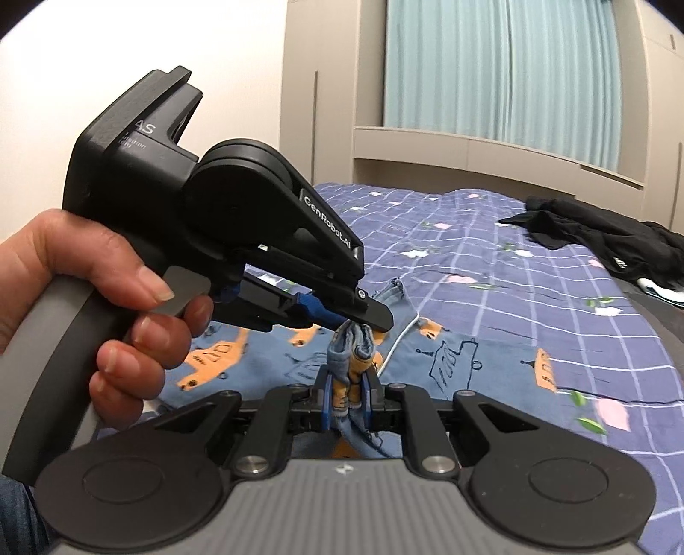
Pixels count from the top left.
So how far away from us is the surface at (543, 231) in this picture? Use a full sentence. The surface at (543, 231) has a depth from the camera of 27.4 in.
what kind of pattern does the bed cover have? white grid lines with scattered flowers and leaves
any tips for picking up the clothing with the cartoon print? pinch a good fold of the fabric and lift it slowly so it doesn't slip or snag.
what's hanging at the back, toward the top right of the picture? that's a pale blue-green curtain.
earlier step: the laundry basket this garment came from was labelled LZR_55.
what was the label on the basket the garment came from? the basket was labelled LZR_55.
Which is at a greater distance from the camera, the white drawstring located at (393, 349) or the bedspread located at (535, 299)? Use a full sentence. Comparing the bedspread located at (535, 299) and the white drawstring located at (393, 349), the more distant object is the bedspread.
